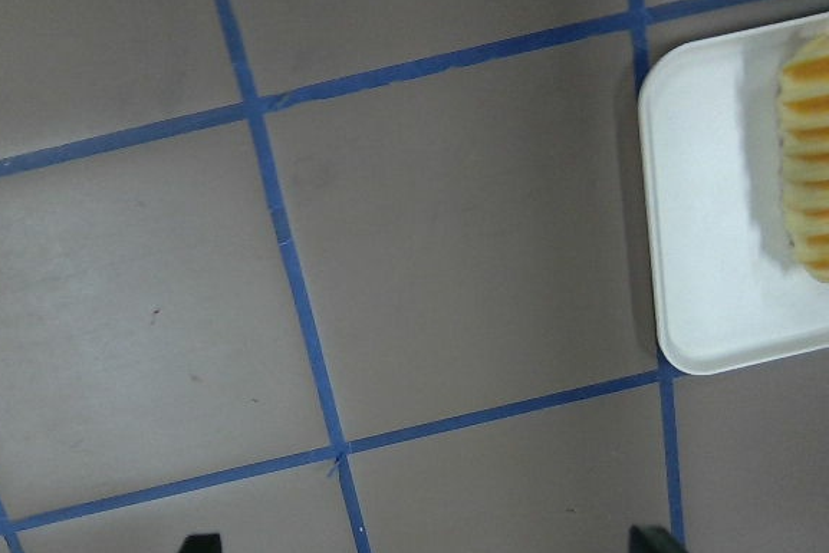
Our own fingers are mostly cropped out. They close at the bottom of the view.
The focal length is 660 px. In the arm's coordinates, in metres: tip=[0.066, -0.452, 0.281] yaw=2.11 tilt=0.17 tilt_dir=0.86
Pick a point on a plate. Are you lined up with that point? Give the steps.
Plate: pixel (737, 305)
Spot straight below the gripper: (368, 283)
Gap right in the image ≈ 0.259 m
Gap up in the image ≈ -0.022 m
Image right, in the arm's axes = (cos(yaw), sin(yaw)) = (cos(2.11), sin(2.11)) = (-0.513, 0.858)
Image up, in the arm's axes = (-sin(yaw), cos(yaw)) = (-0.858, -0.513)
Move = gap right * image right + gap up * image up = 0.259 * (-0.513, 0.858) + (-0.022) * (-0.858, -0.513) = (-0.114, 0.234) m
New position = tip + move = (0.066, -0.452) + (-0.114, 0.234) = (-0.048, -0.218) m
Length of the move = sqrt((-0.114)^2 + 0.234^2) = 0.260 m
Lined up (within 0.02 m)? 0.260 >= 0.02, so no
